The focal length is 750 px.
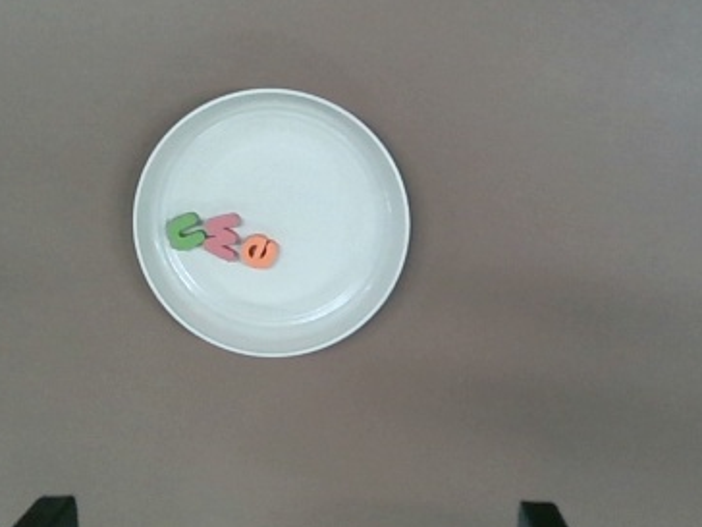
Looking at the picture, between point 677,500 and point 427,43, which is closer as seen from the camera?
point 427,43

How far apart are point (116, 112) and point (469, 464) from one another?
393 millimetres

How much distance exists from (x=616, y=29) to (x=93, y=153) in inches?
15.30

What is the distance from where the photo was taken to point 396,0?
20.46 inches

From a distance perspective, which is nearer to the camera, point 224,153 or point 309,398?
point 224,153

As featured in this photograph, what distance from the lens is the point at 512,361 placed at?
0.60 metres

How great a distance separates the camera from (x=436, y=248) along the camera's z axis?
57.0 centimetres

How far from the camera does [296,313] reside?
22.67 inches

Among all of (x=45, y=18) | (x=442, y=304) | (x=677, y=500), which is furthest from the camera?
(x=677, y=500)

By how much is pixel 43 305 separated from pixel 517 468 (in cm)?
40.3

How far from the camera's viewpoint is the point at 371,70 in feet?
1.75

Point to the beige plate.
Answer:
[361,166]

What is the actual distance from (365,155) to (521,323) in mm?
184

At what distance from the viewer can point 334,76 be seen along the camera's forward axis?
1.748 feet

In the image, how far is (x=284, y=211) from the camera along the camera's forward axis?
0.56 metres

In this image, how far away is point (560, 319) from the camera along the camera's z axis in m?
0.59

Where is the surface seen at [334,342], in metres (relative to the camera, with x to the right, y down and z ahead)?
(-0.012, 0.059, 0.565)

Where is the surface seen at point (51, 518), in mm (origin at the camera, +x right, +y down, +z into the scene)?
(-55, 47, 138)
